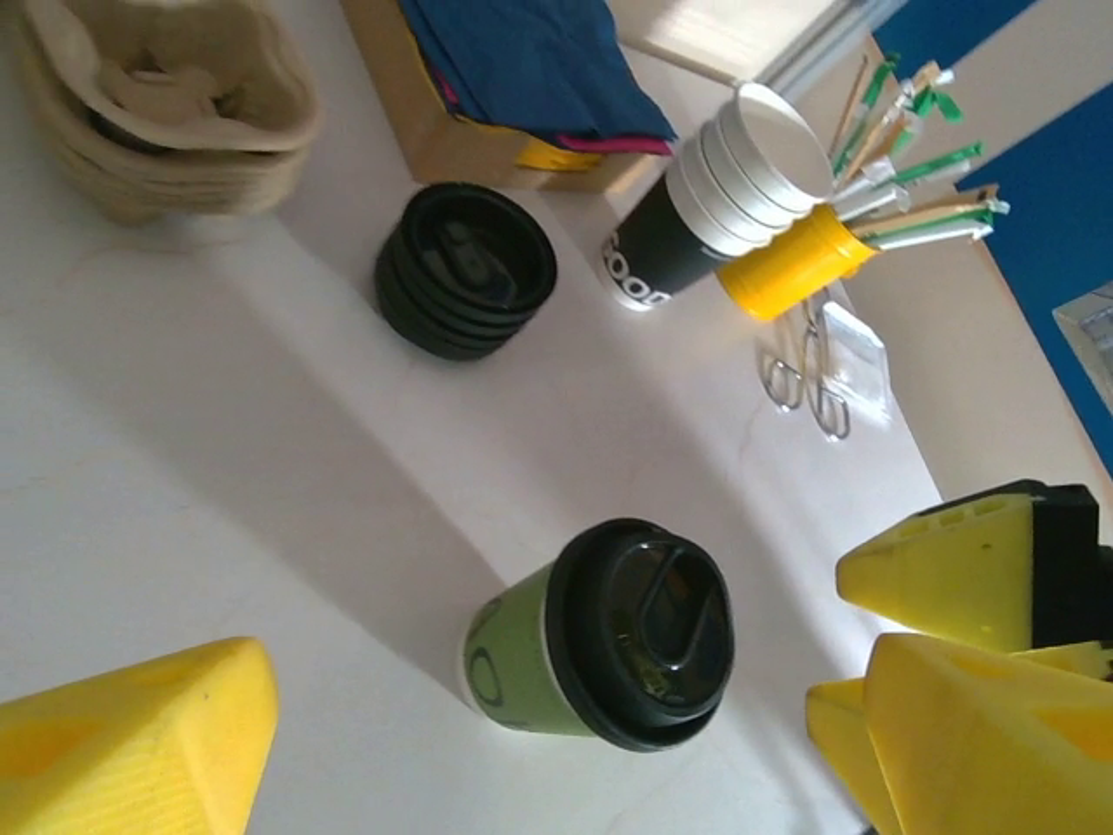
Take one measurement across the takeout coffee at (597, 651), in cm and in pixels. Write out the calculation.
Physical span ≈ 8.2 cm
Endpoints: (582, 737), (622, 519)
Apparent span = √((622 - 582)² + (737 - 519)²) = 222 px
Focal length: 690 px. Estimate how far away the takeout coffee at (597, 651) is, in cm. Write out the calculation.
Distance = focal length · physical span / apparent span = 690 · 8.2 / 222 = 25.5 cm
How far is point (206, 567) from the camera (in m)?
0.29
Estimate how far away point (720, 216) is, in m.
0.43
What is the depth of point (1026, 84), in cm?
66.3
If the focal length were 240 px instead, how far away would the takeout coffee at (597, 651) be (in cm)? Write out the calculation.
Distance = focal length · physical span / apparent span = 240 · 8.2 / 222 = 8.9 cm
